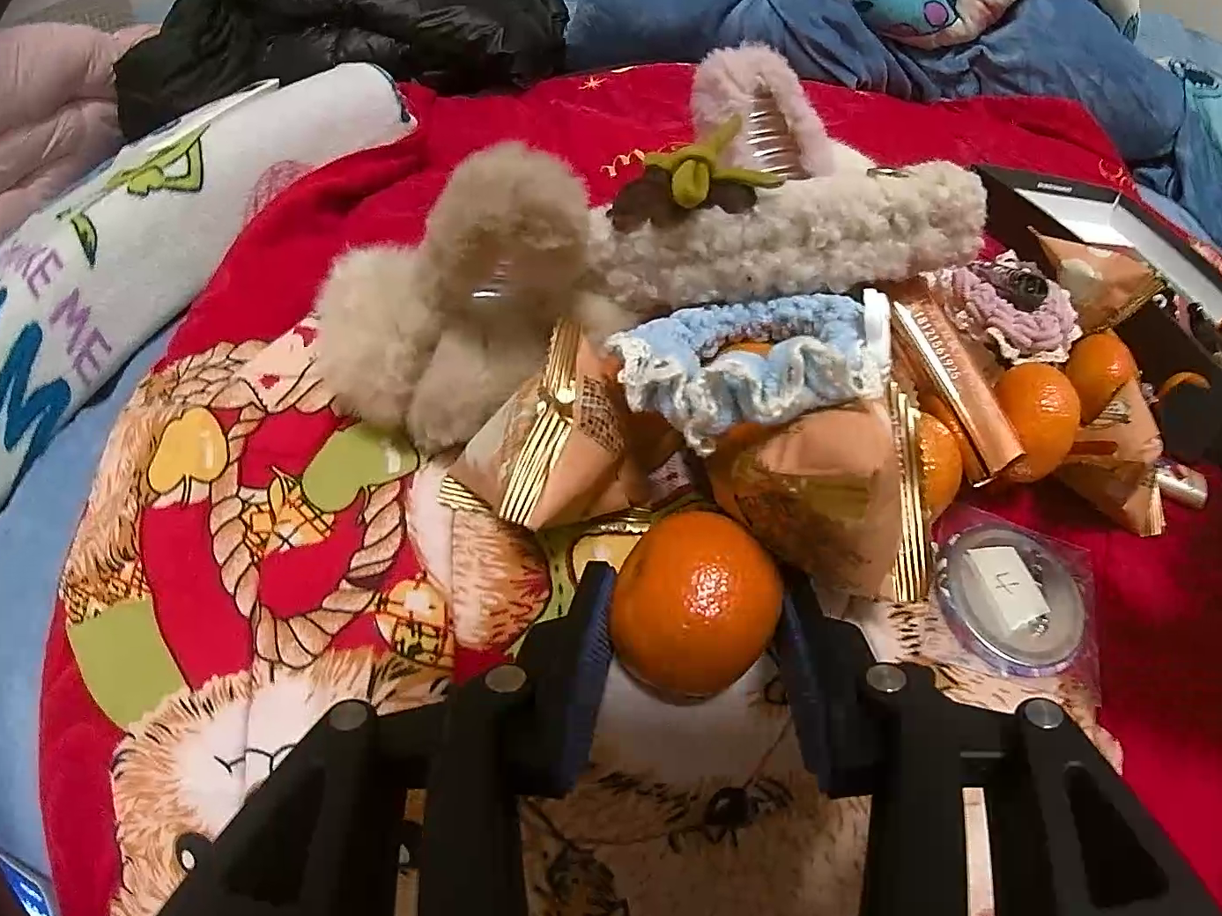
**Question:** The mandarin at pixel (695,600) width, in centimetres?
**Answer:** It measures about 3.3 cm.

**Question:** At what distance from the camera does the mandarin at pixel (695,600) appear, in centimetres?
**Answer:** It's 9.8 cm away.

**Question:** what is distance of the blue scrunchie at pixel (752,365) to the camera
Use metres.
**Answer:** About 0.093 m.

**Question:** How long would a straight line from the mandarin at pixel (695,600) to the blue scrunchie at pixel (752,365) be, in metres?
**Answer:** approx 0.044 m

